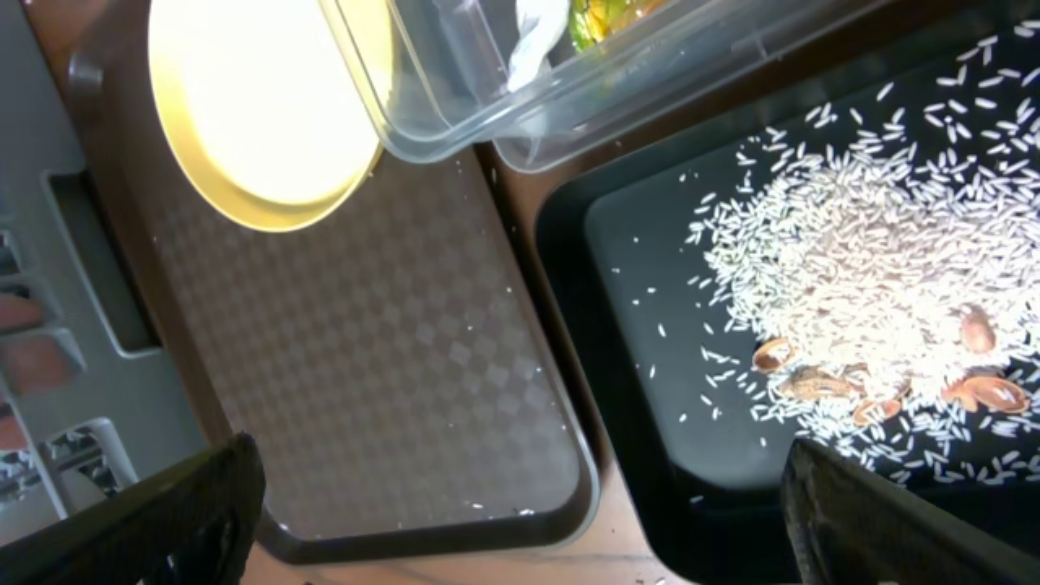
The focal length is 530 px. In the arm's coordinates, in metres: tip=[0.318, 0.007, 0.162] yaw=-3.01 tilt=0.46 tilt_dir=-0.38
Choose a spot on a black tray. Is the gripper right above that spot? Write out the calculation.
Black tray: pixel (615, 218)
Where the gripper would land: (660, 298)
Error right in the picture ≈ -0.022 m
Error up in the picture ≈ 0.036 m
Picture right, in the arm's axes = (cos(yaw), sin(yaw)) = (cos(-3.01), sin(-3.01)) = (-0.991, -0.131)
Picture up, in the arm's axes = (-sin(yaw), cos(yaw)) = (0.131, -0.991)
Move = error right × picture right + error up × picture up = -0.022 × (-0.991, -0.131) + 0.036 × (0.131, -0.991) = (0.027, -0.033) m
Target = tip + move = (0.318, 0.007) + (0.027, -0.033) = (0.345, -0.026) m
Distance to move = √(0.027² + (-0.033)²) = 0.043 m
Lined up (within 0.02 m)? 0.043 ≥ 0.02, so no
